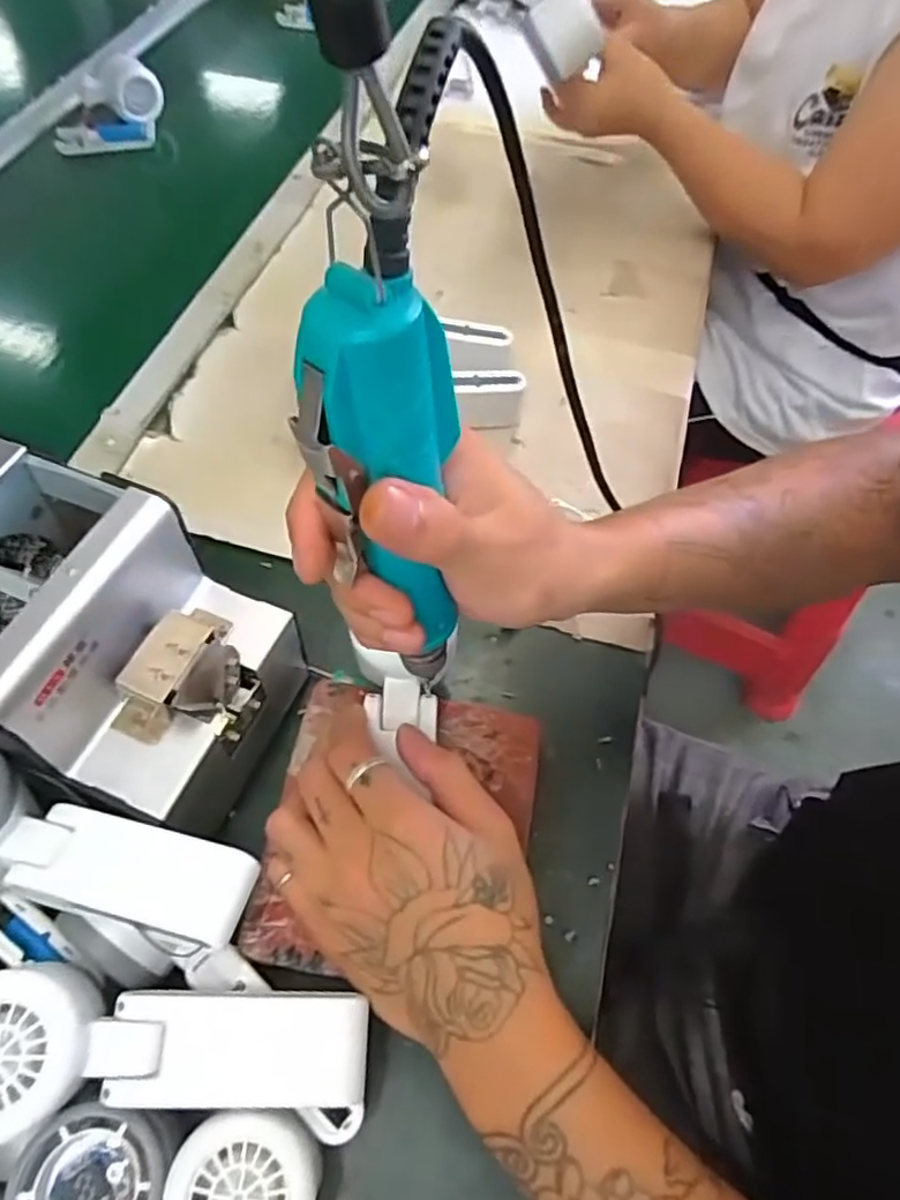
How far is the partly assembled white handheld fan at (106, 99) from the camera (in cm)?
80.3
